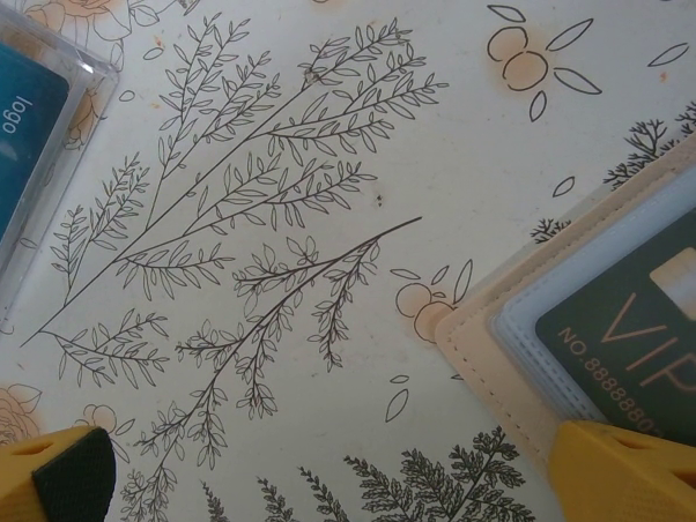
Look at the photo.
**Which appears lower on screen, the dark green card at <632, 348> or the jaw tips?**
The jaw tips

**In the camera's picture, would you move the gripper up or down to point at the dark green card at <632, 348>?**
Up

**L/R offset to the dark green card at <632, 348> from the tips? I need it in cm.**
Right 5.7 centimetres

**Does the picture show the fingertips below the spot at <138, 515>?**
No

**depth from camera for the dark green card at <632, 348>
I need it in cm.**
Around 8.5 centimetres

